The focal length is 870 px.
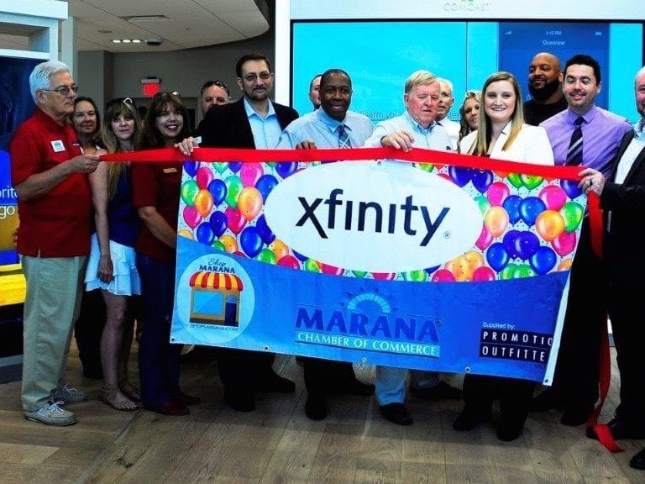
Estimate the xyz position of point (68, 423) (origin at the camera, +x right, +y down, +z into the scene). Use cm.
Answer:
(-110, 79, 379)

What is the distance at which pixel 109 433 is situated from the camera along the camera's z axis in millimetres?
3700

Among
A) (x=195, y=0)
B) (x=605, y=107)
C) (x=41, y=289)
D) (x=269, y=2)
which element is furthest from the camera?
(x=269, y=2)

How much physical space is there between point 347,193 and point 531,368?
99 centimetres

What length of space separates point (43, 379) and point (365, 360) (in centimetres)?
145

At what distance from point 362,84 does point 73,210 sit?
7.99ft

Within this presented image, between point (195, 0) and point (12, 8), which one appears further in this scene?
point (195, 0)

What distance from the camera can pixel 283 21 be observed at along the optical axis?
5528 millimetres

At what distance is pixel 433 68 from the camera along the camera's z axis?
5.56 meters

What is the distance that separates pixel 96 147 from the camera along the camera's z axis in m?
4.46

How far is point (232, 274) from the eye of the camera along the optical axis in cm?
362

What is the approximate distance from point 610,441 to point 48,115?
270 cm

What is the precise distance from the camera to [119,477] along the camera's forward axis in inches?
124

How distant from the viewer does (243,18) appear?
12.1 meters

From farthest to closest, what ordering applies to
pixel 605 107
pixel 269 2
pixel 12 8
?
pixel 269 2
pixel 605 107
pixel 12 8

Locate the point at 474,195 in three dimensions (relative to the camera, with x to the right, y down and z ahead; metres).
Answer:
(0.59, -0.18, 3.36)

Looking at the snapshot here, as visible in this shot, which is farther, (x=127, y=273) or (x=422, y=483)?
(x=127, y=273)

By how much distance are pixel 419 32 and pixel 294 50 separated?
0.81 meters

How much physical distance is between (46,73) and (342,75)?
130cm

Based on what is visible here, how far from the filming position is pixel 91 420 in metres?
3.89

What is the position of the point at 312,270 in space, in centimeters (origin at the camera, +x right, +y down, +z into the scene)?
(-4, 11, 351)

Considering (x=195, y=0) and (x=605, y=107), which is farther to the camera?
(x=195, y=0)

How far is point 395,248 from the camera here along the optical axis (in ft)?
11.2
